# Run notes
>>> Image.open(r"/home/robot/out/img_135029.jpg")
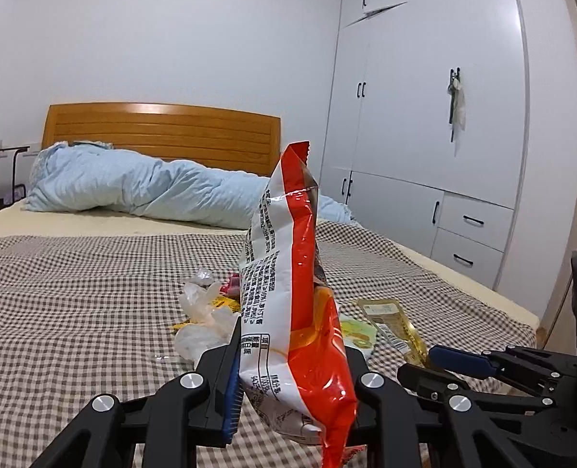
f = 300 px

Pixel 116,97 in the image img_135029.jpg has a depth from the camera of 1.7 metres.
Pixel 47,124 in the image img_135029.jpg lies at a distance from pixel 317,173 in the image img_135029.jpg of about 2.2 metres.
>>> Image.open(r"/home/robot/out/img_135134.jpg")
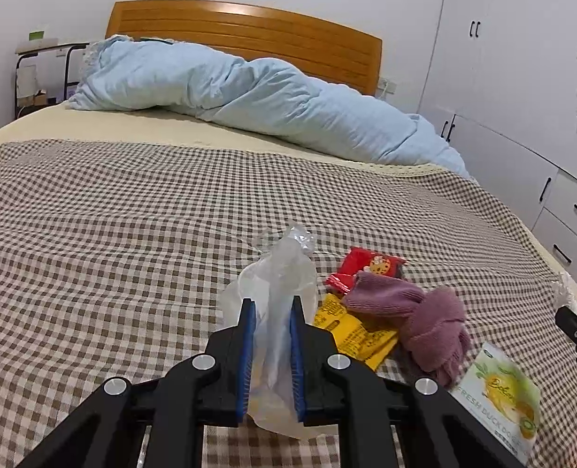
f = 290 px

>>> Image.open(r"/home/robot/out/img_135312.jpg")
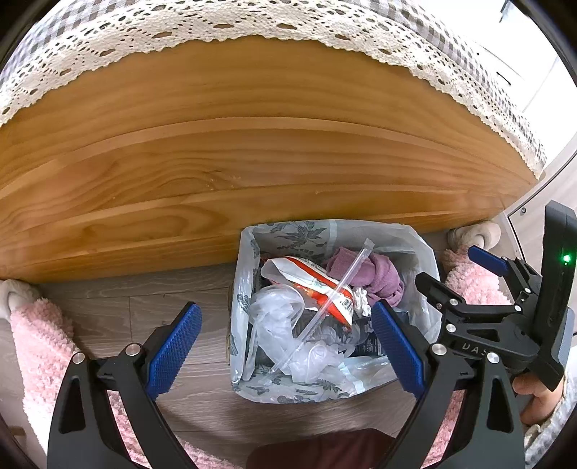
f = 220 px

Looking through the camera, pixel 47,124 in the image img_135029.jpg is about 1.4 metres away.
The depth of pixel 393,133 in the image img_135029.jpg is 1.8 metres.
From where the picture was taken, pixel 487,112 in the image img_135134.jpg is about 1.3 metres away.
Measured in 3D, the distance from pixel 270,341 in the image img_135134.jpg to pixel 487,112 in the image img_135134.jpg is 1.8 metres.
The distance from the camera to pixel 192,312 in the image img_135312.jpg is 0.1 metres.
